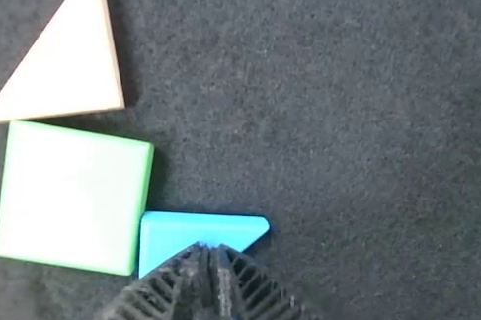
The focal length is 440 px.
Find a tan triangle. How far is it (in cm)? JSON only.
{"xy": [61, 61], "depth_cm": 11.7}
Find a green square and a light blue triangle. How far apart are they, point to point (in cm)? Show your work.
Green square: at (71, 195), depth ≈ 11.8 cm
Light blue triangle: at (200, 235), depth ≈ 12.4 cm
Gap in the image plane ≈ 3.5 cm
Depth gap = 12.4 - 11.8 = 0.6 cm
Distance = sqrt(gap in the image plane^2 + depth gap^2) = sqrt(3.5^2 + 0.6^2) = 3.6 cm
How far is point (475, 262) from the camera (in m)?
0.137
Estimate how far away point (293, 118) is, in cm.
12.8
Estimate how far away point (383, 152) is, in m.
0.131
